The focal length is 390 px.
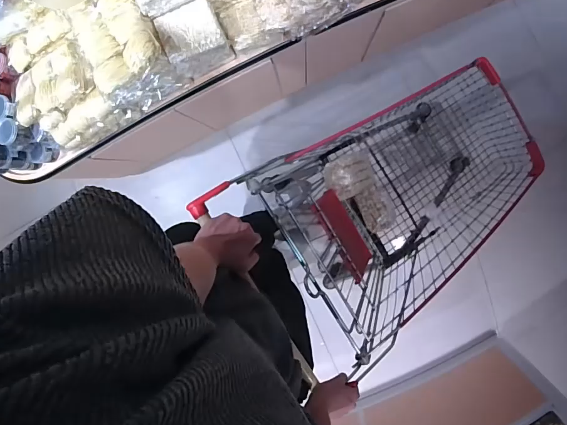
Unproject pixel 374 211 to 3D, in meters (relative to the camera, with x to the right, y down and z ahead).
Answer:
(0.260, 0.001, 1.080)

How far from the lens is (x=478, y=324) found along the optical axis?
5.158 feet

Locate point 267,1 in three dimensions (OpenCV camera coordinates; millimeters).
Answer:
(-24, -460, 751)

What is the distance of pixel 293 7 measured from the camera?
725 millimetres

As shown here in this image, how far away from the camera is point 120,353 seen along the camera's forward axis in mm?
175

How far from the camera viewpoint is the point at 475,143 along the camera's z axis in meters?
1.110

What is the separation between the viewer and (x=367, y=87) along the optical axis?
1.540 m

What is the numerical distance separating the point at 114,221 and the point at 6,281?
0.408ft

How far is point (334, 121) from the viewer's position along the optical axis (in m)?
1.636

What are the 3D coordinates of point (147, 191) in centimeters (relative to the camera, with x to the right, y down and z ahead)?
(-58.3, -8.6, 157.9)

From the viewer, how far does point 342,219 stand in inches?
41.52

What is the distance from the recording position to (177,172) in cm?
159.3

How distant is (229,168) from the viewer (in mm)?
1567
